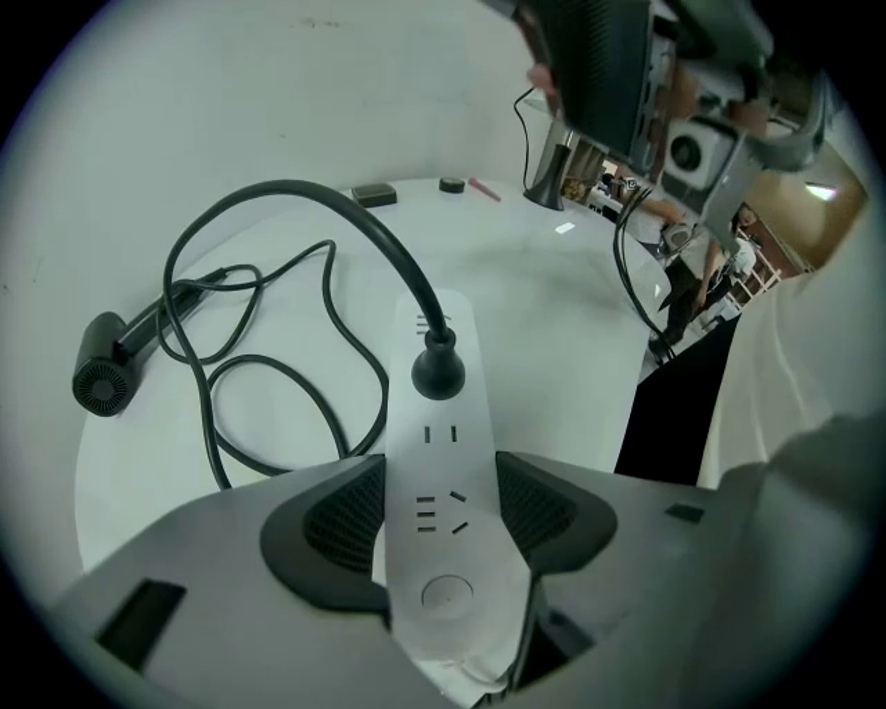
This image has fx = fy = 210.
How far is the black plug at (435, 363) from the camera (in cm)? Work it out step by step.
Real span ≈ 2.4 cm
Endpoints: (414, 363), (463, 363)
Apparent span = 463 − 414 = 49 px
Depth = focal length × real span / apparent span = 210 × 2.4 / 49 = 10.3 cm
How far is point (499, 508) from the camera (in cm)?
8.1
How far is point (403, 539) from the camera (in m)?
0.073
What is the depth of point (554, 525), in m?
0.050
